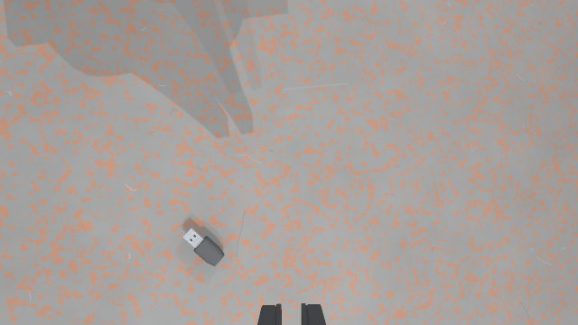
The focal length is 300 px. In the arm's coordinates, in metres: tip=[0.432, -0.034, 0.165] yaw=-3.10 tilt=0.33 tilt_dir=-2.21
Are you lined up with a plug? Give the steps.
Plug: at (204, 247)
Going straight down, the gripper lands at: (259, 251)
Gap right in the image ≈ -0.040 m
Gap up in the image ≈ 0.008 m
Image right, in the arm's axes = (cos(yaw), sin(yaw)) = (cos(-3.10), sin(-3.10)) = (-0.999, -0.042)
Image up, in the arm's axes = (-sin(yaw), cos(yaw)) = (0.042, -0.999)
Move = gap right × image right + gap up × image up = -0.040 × (-0.999, -0.042) + 0.008 × (0.042, -0.999) = (0.040, -0.006) m
Goal = tip + move = (0.432, -0.034) + (0.040, -0.006) = (0.472, -0.040) m
Length of the move = √(0.040² + (-0.006)²) = 0.040 m
Lined up (within 0.02 m)? 0.040 ≥ 0.02, so no
